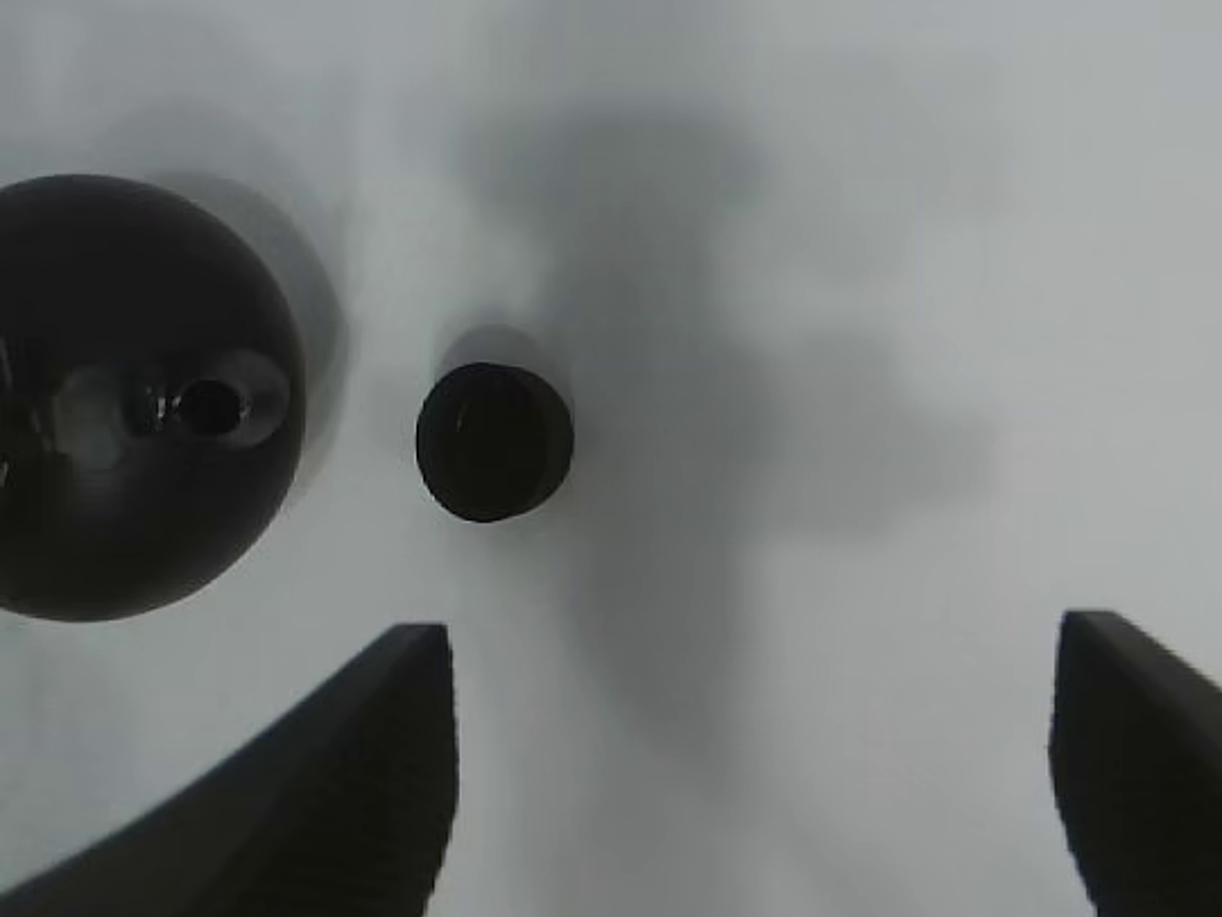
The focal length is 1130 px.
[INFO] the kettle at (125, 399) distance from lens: 0.293 m
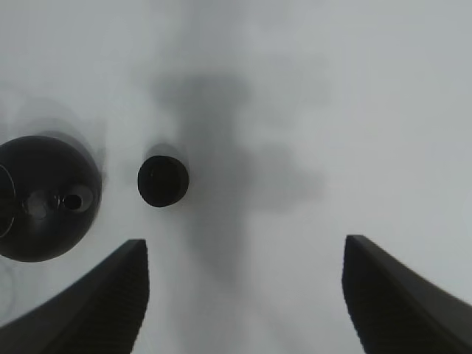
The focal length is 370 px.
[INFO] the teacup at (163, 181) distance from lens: 0.323 m
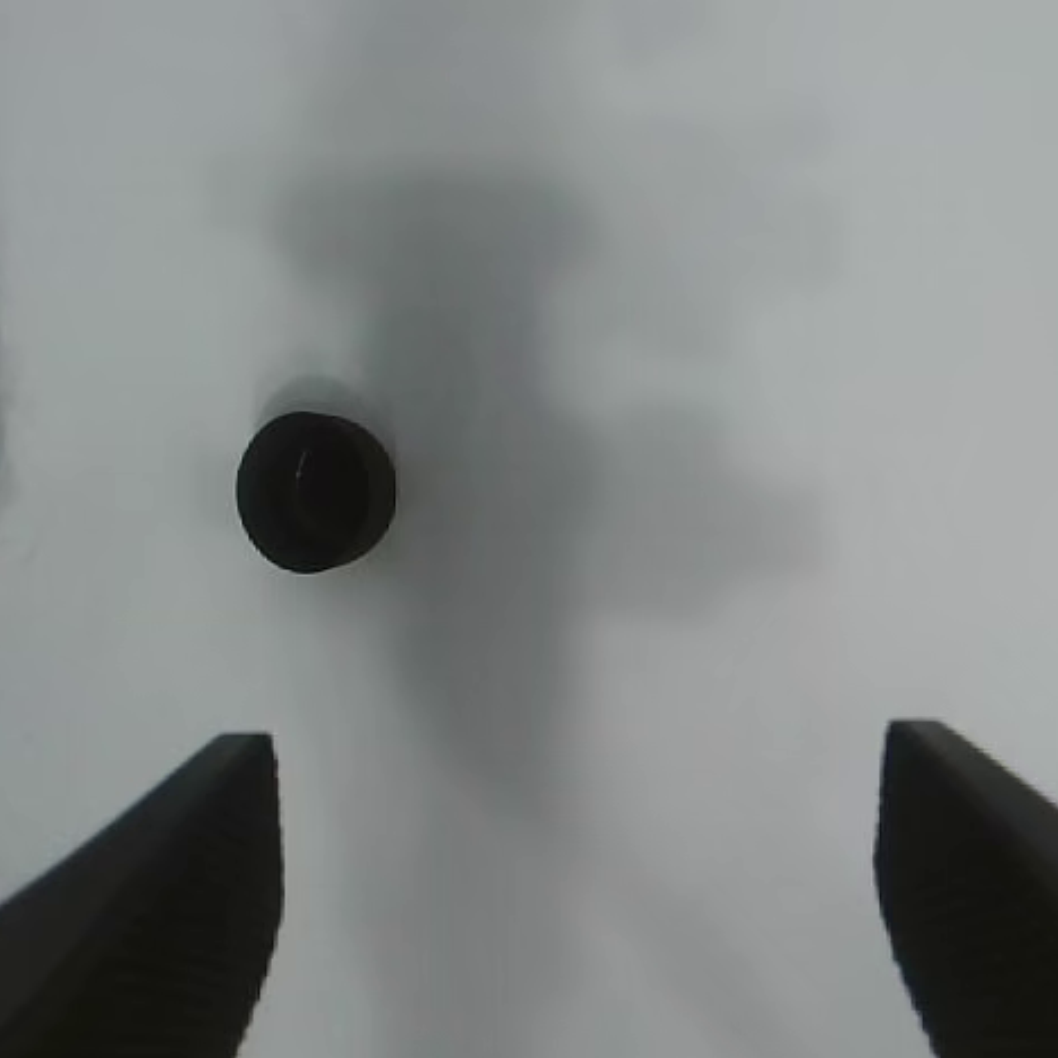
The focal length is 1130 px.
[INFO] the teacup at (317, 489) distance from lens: 0.317 m
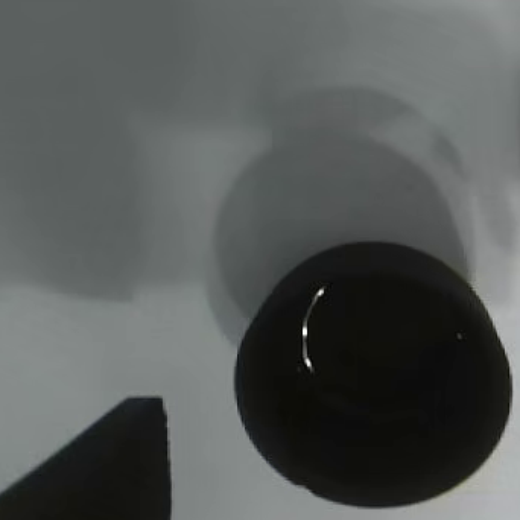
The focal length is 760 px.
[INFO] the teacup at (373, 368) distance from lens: 0.174 m
